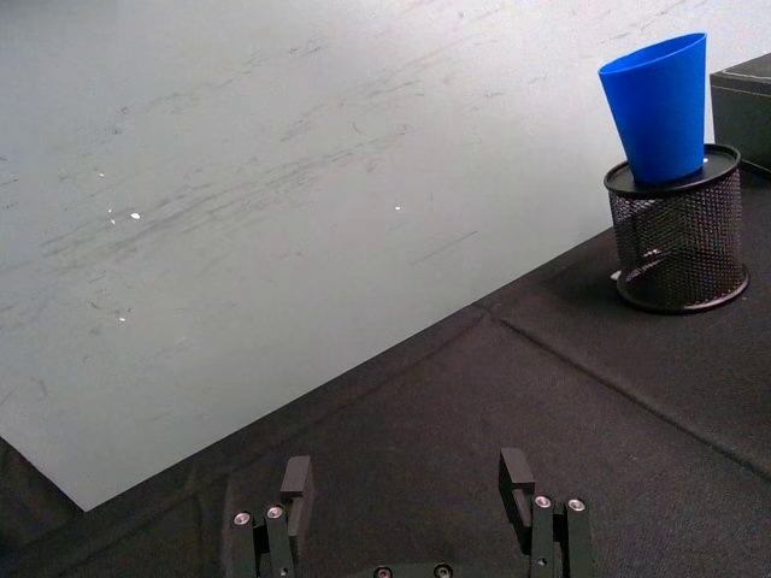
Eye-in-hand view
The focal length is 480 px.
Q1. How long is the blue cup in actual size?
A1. 9.5 centimetres.

